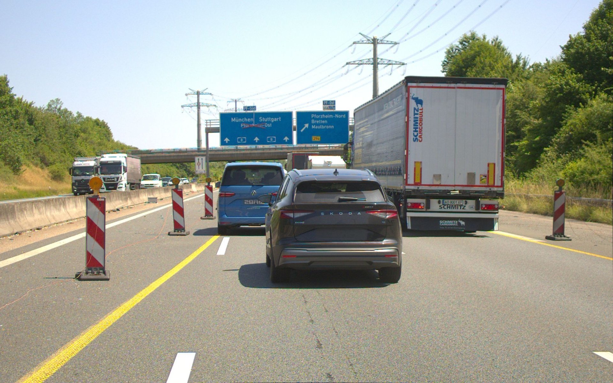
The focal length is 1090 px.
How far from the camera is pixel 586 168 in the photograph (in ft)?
169

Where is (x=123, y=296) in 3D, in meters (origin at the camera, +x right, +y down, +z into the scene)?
(-2.28, 1.36, 13.78)

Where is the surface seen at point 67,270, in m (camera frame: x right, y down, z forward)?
(-3.79, 1.32, 17.49)

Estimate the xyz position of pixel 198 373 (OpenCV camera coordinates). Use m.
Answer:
(-0.82, 1.43, 8.44)

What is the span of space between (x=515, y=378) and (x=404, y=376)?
0.85m

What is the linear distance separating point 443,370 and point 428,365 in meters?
0.24

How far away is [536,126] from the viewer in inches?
2694

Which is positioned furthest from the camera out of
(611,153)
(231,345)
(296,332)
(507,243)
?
(611,153)

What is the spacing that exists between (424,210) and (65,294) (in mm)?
14643

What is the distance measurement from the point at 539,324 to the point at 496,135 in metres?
16.1

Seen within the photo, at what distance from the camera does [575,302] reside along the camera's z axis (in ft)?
43.9

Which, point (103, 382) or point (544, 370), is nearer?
point (103, 382)

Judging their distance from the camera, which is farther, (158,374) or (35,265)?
(35,265)

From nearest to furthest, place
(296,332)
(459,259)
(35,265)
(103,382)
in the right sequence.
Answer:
(103,382), (296,332), (35,265), (459,259)

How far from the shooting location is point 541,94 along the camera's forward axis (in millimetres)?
70489

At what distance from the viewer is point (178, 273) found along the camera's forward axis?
1688 cm

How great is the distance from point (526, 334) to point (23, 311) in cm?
549

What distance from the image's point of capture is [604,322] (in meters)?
11.6

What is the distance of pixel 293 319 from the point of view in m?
11.5

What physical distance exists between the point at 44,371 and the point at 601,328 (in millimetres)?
5671

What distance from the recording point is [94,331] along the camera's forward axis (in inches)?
414

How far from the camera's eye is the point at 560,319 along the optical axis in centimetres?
1172

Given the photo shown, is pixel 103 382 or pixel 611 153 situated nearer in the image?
pixel 103 382
